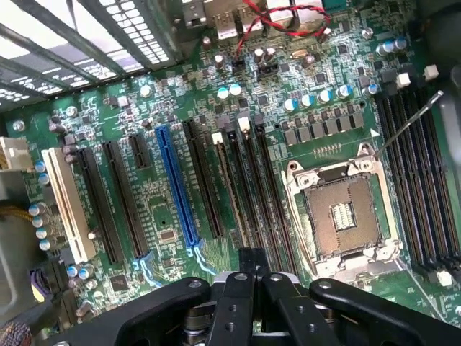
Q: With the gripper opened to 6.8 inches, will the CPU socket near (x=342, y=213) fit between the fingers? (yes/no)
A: Yes.
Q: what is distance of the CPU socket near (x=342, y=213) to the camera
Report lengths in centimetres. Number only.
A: 21.8
